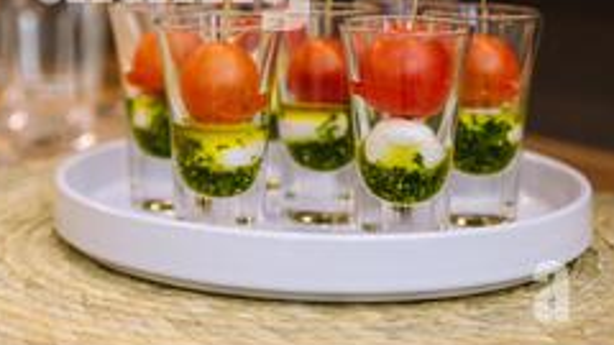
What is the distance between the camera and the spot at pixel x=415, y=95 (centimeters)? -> 84.8
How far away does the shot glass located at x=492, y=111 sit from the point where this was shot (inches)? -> 35.3
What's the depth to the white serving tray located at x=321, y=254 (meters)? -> 0.816
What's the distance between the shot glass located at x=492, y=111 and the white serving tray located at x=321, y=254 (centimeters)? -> 12.0
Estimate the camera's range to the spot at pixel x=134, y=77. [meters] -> 0.957
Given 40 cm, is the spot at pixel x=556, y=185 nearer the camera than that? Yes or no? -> no
